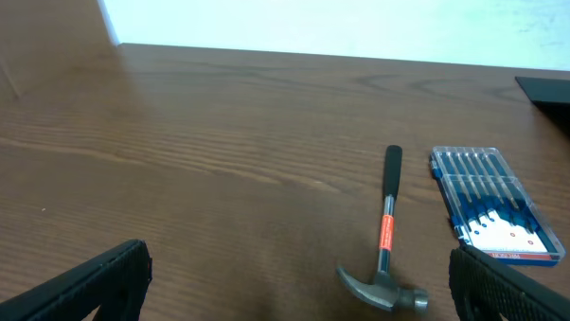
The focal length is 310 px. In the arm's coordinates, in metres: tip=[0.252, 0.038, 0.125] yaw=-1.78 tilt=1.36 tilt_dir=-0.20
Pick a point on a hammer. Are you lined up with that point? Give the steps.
Hammer: at (382, 294)
Where the gripper would land, going straight down: below the image
Gap right in the image ≈ 0.055 m
Gap up in the image ≈ 0.051 m
Image right, in the arm's axes = (cos(yaw), sin(yaw)) = (cos(-1.78), sin(-1.78)) = (-0.208, -0.978)
Image up, in the arm's axes = (-sin(yaw), cos(yaw)) = (0.978, -0.208)
Move = gap right * image right + gap up * image up = 0.055 * (-0.208, -0.978) + 0.051 * (0.978, -0.208) = (0.038, -0.064) m
New position = tip + move = (0.252, 0.038) + (0.038, -0.064) = (0.290, -0.026) m
Length of the move = sqrt(0.038^2 + (-0.064)^2) = 0.074 m
Lined up (within 0.02 m)? 0.074 >= 0.02, so no
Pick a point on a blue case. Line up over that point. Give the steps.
Blue case: at (500, 224)
Where the gripper would land, going straight down: below the image
Gap right in the image ≈ 0.170 m
Gap up in the image ≈ 0.115 m
Image right, in the arm's axes = (cos(yaw), sin(yaw)) = (cos(-1.78), sin(-1.78)) = (-0.208, -0.978)
Image up, in the arm's axes = (-sin(yaw), cos(yaw)) = (0.978, -0.208)
Move = gap right * image right + gap up * image up = 0.170 * (-0.208, -0.978) + 0.115 * (0.978, -0.208) = (0.077, -0.190) m
New position = tip + move = (0.252, 0.038) + (0.077, -0.190) = (0.329, -0.152) m
Length of the move = sqrt(0.077^2 + (-0.190)^2) = 0.205 m
Lined up before moving (within 0.02 m)? 0.205 >= 0.02, so no
